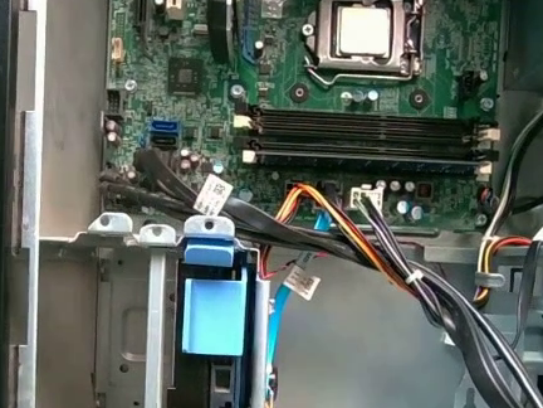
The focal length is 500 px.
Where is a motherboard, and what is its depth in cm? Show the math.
Position in the image: (345, 82)
Endpoints: (107, 89), (497, 103)
Span in the image = sqrt((497 - 107)^2 + (103 - 89)^2) = 390 px
True span ≈ 24.4 cm
Distance = focal length * true span / span in the image = 500 * 24.4 / 390 = 31.3 cm
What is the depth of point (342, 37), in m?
0.30
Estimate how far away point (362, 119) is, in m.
0.30
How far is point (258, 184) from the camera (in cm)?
31.0
